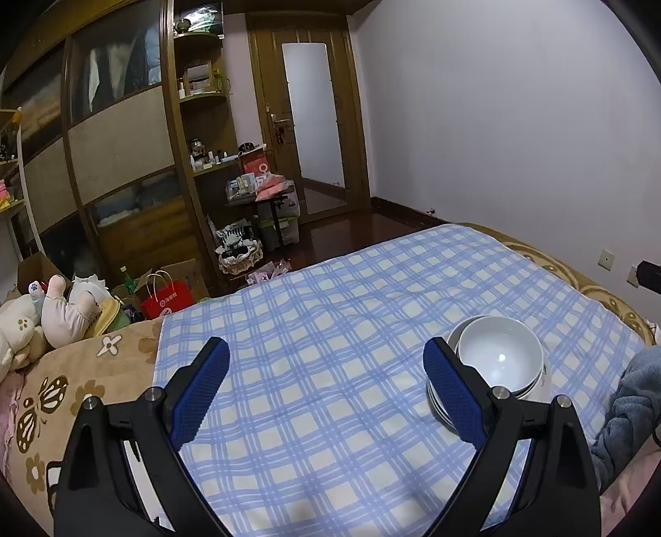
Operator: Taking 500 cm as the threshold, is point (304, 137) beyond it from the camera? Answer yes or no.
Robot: No
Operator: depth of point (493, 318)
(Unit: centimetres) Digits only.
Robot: 27.0
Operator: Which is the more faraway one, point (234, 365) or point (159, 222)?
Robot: point (159, 222)
